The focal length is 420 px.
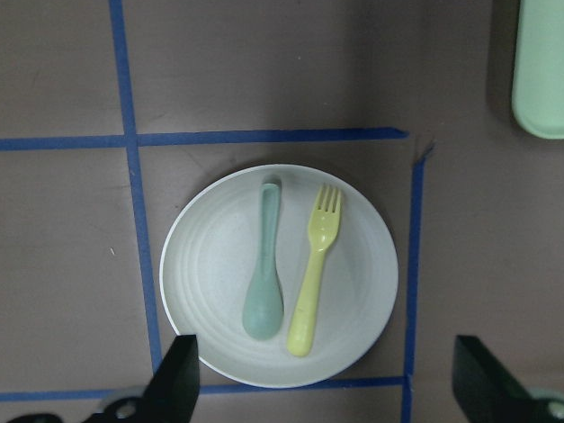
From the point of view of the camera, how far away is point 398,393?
0.418 meters

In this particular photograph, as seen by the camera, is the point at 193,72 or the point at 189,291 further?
the point at 189,291

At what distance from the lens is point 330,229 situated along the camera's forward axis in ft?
1.172

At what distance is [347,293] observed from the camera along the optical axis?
38.9cm

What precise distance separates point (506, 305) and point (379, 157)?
0.628 feet

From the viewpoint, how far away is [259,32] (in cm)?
32.8

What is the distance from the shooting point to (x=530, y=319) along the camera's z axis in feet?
1.313

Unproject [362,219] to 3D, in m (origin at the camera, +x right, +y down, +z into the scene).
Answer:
(0.071, 0.007, 0.369)

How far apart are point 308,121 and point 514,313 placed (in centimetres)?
26.8

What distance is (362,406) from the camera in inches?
16.58

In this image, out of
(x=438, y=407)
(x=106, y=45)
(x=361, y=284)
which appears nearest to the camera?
(x=106, y=45)

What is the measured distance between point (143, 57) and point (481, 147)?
28.8 centimetres

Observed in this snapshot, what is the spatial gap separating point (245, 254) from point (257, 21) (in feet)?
0.631

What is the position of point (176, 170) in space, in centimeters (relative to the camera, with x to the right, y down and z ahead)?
(-8.9, -3.4, 35.6)

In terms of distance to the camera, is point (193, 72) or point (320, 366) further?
point (320, 366)

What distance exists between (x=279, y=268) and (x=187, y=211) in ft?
0.326

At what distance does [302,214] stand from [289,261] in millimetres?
46

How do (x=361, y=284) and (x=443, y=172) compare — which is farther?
(x=361, y=284)

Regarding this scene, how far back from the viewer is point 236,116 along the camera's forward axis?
0.345 m

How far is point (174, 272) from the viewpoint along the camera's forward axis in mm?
364

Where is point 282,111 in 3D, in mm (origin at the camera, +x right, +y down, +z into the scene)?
(0, -82, 345)

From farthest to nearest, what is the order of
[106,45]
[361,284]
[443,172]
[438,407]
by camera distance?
[438,407] → [361,284] → [443,172] → [106,45]

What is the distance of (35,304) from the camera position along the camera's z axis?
0.384 m
